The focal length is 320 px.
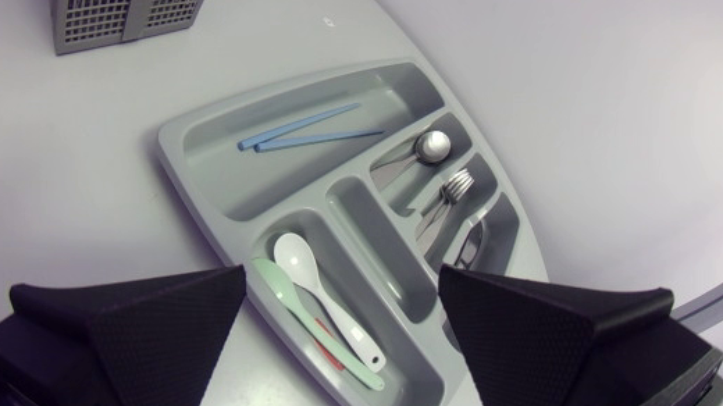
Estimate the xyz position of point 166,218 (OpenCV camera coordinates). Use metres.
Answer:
(-0.125, 0.011, 0.175)

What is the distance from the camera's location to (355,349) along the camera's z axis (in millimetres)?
220

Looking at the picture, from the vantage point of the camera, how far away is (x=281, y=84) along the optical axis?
9.13 inches

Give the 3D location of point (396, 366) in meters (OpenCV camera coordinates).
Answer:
(0.030, 0.133, 0.233)

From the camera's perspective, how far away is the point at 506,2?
19.34 inches

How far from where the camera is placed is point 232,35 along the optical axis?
0.923 feet

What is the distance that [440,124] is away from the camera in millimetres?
410

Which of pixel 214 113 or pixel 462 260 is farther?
pixel 462 260

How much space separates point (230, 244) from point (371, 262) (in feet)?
0.422

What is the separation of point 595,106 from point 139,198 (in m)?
0.721

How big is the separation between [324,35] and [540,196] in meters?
0.564

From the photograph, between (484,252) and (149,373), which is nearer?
(149,373)

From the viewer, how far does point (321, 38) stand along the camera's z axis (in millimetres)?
388

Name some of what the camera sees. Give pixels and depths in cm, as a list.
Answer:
- steel spoon (431, 146): 39.4 cm
- fork (456, 189): 40.0 cm
- white spoon (310, 278): 22.2 cm

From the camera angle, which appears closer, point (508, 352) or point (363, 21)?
point (508, 352)

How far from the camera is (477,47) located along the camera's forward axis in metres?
0.572

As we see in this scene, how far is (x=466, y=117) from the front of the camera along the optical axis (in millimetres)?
617
